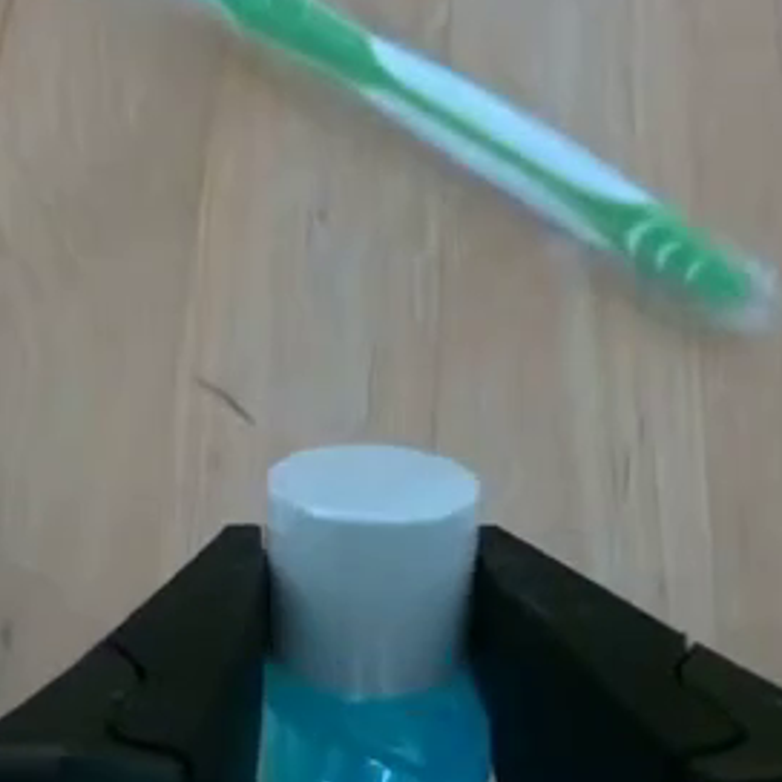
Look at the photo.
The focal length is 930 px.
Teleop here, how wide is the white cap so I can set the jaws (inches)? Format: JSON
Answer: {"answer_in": 0.8}
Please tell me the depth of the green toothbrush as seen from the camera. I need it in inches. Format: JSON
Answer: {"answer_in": 6.7}
